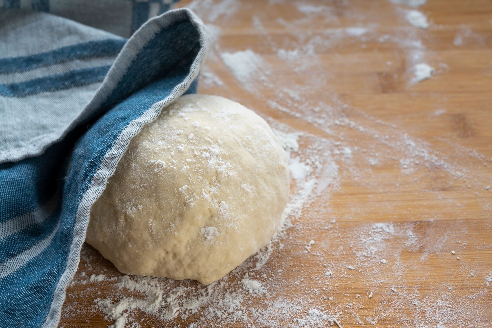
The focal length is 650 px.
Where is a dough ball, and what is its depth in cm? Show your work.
Pixel: (193, 192)
Edge pixels: (108, 258), (270, 130)
Span in the image = √((270 − 108)² + (258 − 130)²) = 206 px
Real span ≈ 16.5 cm
Distance from the camera = focal length × real span / span in the image = 650 × 16.5 / 206 = 52.1 cm
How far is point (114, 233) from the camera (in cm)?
51.9
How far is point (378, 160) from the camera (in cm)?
65.6
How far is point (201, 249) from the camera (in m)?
0.512
